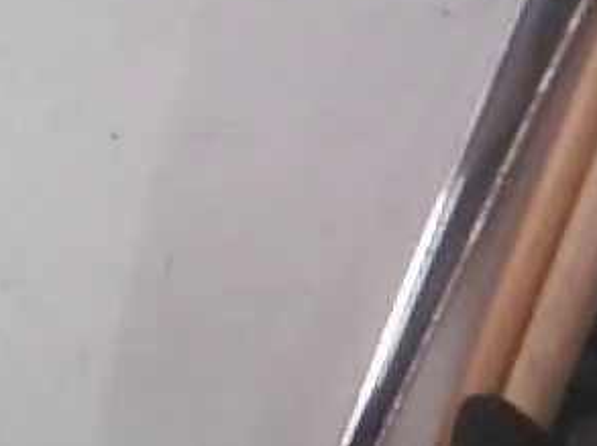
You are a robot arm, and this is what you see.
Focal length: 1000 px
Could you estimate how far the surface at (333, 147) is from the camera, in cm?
15.9

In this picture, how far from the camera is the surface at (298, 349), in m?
0.161

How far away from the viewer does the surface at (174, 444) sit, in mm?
163

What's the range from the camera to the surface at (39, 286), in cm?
16.3

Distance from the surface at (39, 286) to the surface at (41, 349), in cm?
1.1

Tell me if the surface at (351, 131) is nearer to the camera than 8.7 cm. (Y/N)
N

